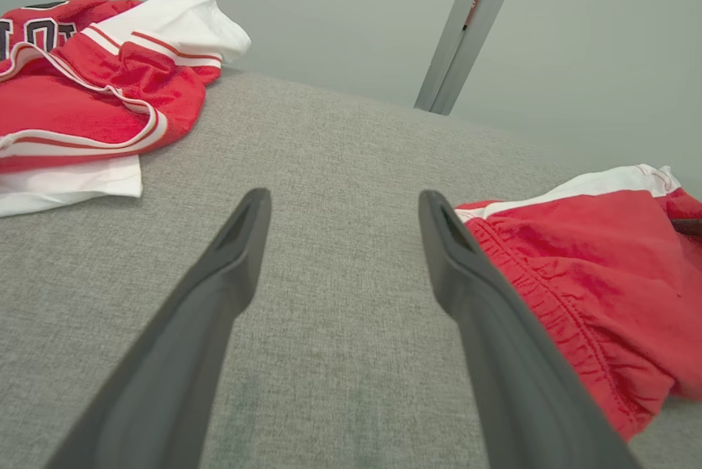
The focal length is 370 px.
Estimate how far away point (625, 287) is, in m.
0.17
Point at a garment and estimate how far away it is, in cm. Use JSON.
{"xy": [608, 286], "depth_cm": 17.3}
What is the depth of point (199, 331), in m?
0.07
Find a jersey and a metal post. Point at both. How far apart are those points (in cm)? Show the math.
Jersey: pixel (34, 102), depth ~ 22.3 cm
Metal post: pixel (479, 10), depth ~ 62.3 cm
Offset across the image ~ 49.2 cm
Depth offset = 62.3 - 22.3 = 40.0 cm
Straight-line distance = sqrt(offset across the image**2 + depth offset**2) = sqrt(49.2**2 + 40.0**2) = 63.4 cm
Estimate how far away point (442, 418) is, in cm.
15.8
